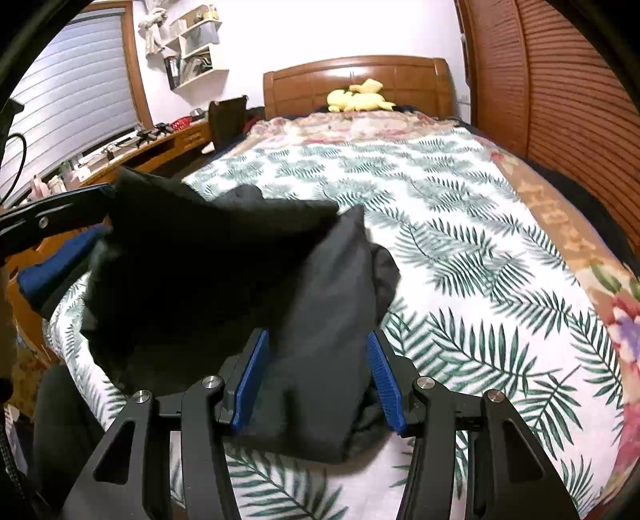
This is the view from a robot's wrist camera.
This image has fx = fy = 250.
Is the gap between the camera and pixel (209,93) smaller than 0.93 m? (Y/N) N
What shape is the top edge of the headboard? Gently curved arch
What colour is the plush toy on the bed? The plush toy is yellow.
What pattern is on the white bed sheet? It has a pattern of green fern-like leaves.
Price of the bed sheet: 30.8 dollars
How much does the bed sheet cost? The bed sheet costs 30.8 dollars.
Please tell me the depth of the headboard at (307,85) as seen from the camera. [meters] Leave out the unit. 1.51
